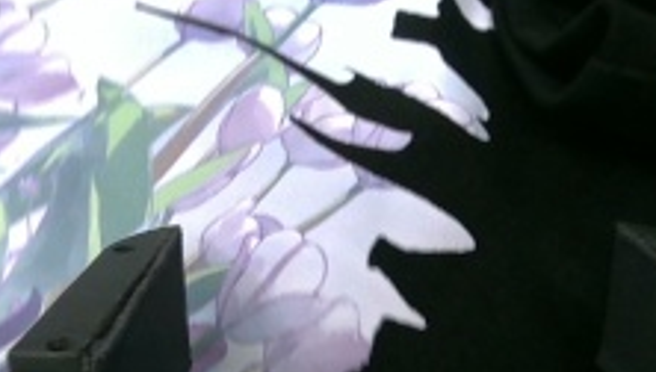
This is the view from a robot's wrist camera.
Q: Which object has the greater depth, pixel (166, 104) or pixel (483, 217)?
A: Probably pixel (166, 104).
Q: Does pixel (164, 36) lie beyond 30 centimeters of the camera?
A: no
Q: What distance is pixel (78, 160) from the camera at?
A: Looks like 15.7 centimeters.
Q: Between pixel (164, 36) and pixel (341, 113), how far is it?
A: Approximately 5.3 centimeters.
Q: Give the depth of pixel (444, 1) relative to the camera.
A: Approximately 17.0 centimeters.
Q: Tell me the distance from the camera to pixel (341, 113).
A: Depth: 15.7 centimeters.
Q: I'm checking: pixel (503, 137) further than 22 centimeters from the camera?
A: no
